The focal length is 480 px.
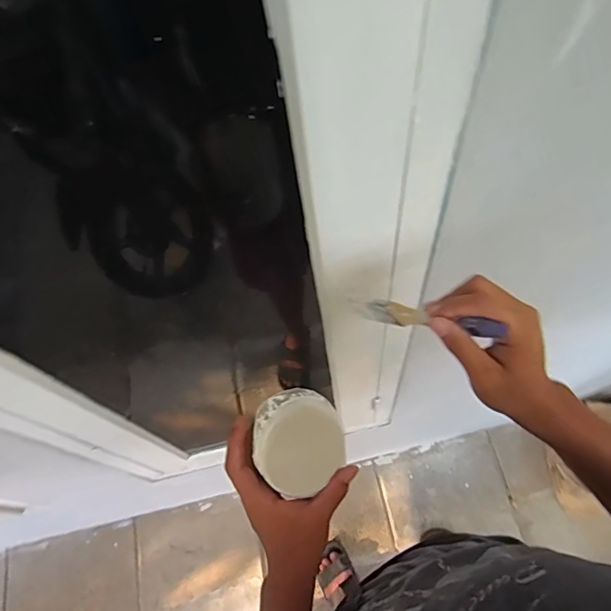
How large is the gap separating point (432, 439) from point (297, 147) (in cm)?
145.3

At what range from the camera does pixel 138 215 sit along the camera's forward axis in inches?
69.60

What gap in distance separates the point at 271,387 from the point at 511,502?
0.899 meters

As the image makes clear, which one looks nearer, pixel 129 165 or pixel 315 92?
pixel 315 92

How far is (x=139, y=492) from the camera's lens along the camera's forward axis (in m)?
1.594

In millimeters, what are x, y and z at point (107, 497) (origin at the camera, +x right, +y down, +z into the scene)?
(-649, 637, 1611)

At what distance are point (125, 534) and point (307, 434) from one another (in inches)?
55.10

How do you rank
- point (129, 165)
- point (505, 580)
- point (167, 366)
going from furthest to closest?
point (167, 366) > point (129, 165) > point (505, 580)

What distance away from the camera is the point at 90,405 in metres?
0.731

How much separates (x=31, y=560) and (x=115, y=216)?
3.866ft

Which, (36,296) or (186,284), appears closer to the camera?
(186,284)

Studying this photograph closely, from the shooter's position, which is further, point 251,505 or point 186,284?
point 186,284

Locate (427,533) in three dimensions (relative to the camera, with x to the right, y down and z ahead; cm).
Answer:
(38.8, 72.6, 147.3)

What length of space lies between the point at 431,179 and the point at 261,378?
1.432 meters

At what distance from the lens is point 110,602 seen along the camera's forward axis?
1525mm

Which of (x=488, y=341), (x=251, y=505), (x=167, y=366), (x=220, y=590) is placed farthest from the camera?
(x=167, y=366)

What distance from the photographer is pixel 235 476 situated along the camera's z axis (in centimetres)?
43.5

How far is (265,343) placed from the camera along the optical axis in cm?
177.9

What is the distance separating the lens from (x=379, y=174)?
0.399 m

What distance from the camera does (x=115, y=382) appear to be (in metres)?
1.850

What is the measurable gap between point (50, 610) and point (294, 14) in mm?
1868

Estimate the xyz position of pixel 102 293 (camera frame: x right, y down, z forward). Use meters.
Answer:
(-0.747, -0.041, 1.833)

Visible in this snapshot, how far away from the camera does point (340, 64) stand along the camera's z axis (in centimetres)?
30.4
